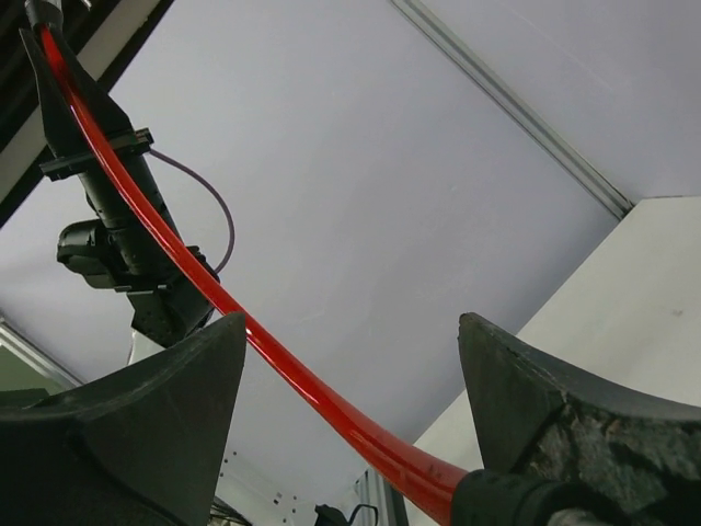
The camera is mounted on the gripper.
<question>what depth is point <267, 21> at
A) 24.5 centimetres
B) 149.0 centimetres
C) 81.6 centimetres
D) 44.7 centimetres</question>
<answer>C</answer>
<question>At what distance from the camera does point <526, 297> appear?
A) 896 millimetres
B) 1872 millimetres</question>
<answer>A</answer>
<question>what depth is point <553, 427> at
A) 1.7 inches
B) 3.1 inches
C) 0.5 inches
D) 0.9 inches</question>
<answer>B</answer>
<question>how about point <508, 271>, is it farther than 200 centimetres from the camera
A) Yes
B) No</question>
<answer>B</answer>
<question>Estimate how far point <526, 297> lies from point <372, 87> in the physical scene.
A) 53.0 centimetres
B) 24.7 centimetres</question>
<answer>A</answer>
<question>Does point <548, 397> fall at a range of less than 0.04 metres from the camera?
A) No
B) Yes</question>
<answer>A</answer>
